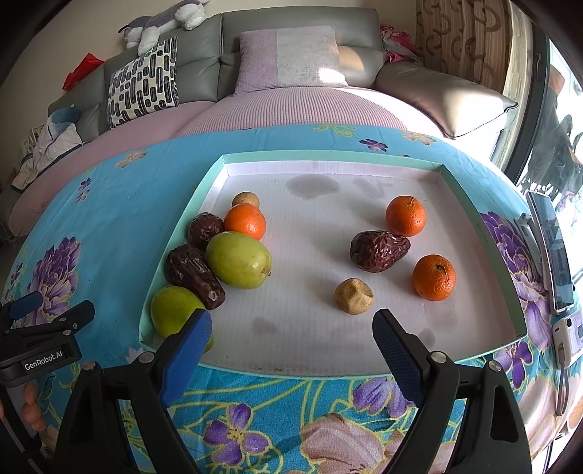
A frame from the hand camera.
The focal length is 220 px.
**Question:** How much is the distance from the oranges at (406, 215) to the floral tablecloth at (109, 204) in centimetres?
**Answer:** It comes to 40.5 cm.

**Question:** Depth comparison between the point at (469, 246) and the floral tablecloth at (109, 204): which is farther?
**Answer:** The floral tablecloth at (109, 204) is farther.

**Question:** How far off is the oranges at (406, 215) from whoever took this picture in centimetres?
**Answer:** Close to 17.0 cm.

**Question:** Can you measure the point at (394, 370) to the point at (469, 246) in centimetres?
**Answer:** Straight line: 17.8 cm.

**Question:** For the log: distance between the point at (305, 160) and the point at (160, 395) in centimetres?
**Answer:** Just about 25.8 cm.

